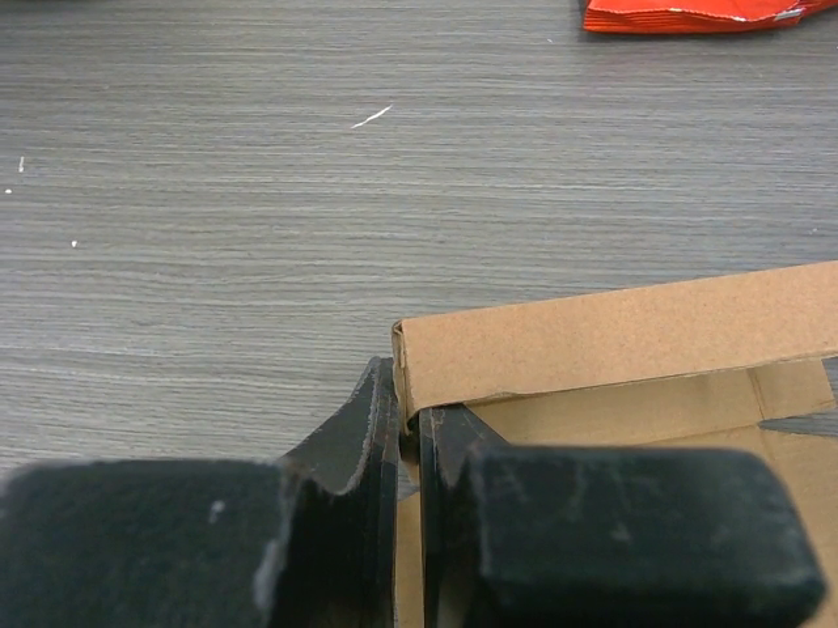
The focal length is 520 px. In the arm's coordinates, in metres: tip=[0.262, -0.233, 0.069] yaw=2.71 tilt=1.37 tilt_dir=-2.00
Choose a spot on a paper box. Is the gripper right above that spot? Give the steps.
Paper box: pixel (685, 363)
Going straight down, the gripper lands at: (408, 379)
Gap right in the picture ≈ 0.060 m
Gap up in the picture ≈ -0.013 m, ignoring height (the point only appears above the landing spot because of the viewpoint)
Picture right, in the arm's axes = (cos(yaw), sin(yaw)) = (cos(2.71), sin(2.71)) = (-0.908, 0.418)
Picture up, in the arm's axes = (-sin(yaw), cos(yaw)) = (-0.418, -0.908)
Move = gap right · picture right + gap up · picture up = 0.060 · (-0.908, 0.418) + (-0.013) · (-0.418, -0.908) = (-0.049, 0.037) m
New position = tip + move = (0.262, -0.233) + (-0.049, 0.037) = (0.213, -0.196) m
Distance to move = √((-0.049)² + 0.037²) = 0.061 m
Lined up (within 0.02 m)? 0.061 ≥ 0.02, so no
